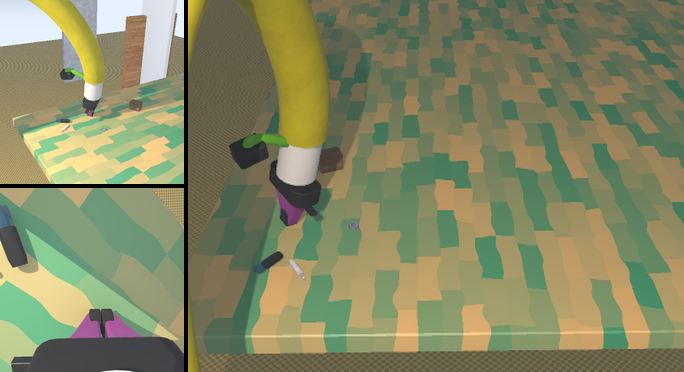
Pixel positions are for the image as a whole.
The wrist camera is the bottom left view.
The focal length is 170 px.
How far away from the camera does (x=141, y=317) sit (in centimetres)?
17.4

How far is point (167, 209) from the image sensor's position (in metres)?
0.162

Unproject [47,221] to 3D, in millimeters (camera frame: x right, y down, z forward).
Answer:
(-37, -48, 139)

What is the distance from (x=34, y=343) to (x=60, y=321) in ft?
0.098

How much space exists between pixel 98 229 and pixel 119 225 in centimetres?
2.0

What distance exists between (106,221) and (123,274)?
0.051 meters

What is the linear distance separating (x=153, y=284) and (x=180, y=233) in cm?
5.7

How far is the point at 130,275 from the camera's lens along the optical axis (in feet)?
0.536

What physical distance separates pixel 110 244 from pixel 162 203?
6.4cm

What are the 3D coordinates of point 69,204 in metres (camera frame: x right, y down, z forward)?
(-0.019, -0.062, 0.140)

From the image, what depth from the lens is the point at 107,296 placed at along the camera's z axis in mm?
161

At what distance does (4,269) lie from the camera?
0.137 meters

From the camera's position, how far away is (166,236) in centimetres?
16.6

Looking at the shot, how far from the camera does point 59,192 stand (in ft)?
0.451

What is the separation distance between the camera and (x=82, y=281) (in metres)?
0.153

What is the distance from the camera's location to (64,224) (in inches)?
5.59

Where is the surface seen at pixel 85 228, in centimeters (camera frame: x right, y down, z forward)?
(-0.5, -4.5, 14.7)
